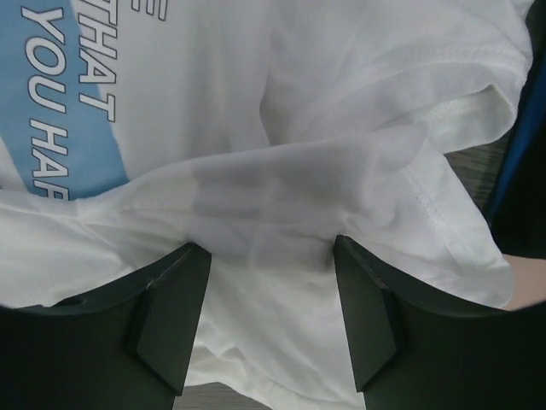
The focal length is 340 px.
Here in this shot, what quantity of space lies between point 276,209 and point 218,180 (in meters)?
0.026

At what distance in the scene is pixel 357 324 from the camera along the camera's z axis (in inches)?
4.15

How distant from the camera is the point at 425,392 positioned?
0.212 feet

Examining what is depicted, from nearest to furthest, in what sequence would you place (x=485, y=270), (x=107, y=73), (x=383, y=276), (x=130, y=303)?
(x=130, y=303) < (x=383, y=276) < (x=107, y=73) < (x=485, y=270)

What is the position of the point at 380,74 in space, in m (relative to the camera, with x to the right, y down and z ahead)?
(0.042, -0.051, 0.131)

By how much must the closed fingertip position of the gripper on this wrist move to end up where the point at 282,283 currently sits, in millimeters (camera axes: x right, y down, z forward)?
(7, 17, 0)

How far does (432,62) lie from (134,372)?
0.144m

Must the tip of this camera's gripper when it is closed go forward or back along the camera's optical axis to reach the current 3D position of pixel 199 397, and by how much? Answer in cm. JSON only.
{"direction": "forward", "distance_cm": 3.6}

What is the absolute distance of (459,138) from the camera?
0.151 m

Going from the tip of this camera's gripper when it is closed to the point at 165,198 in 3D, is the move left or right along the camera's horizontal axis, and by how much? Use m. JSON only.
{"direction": "left", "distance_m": 0.039}

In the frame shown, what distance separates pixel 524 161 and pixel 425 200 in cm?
5.4

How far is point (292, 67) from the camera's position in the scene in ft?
0.421

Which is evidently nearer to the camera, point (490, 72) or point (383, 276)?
point (383, 276)

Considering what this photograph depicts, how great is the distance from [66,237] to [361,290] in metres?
0.111

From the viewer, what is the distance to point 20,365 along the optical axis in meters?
0.046

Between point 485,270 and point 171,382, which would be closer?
point 171,382

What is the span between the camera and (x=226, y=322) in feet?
0.504

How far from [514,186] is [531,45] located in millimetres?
63

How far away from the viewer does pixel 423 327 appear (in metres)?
0.059

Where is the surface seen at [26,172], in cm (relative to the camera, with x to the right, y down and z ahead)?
(-9.1, -1.2, 12.2)

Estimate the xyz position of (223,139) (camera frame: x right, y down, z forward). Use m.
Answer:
(-0.020, -0.026, 0.133)

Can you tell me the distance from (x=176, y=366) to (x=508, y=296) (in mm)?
164

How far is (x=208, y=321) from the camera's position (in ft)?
0.500

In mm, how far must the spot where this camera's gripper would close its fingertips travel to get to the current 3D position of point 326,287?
34

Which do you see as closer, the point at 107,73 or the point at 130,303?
the point at 130,303

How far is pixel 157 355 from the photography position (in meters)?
0.087

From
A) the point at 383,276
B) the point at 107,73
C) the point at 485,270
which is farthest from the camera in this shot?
the point at 485,270
